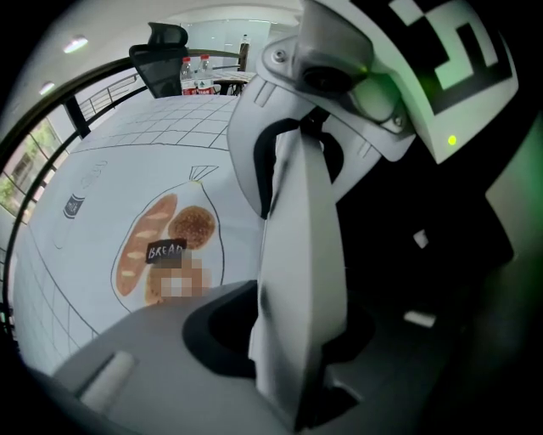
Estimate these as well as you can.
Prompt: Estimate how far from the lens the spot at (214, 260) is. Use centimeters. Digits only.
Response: 11.3

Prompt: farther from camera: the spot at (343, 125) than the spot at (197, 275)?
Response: No

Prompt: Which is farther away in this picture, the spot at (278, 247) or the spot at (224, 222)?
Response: spot at (224, 222)

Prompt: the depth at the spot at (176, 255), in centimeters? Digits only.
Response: 10.5

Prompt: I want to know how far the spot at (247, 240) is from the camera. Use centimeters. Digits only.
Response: 13.0

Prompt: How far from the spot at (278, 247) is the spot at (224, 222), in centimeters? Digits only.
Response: 7.0

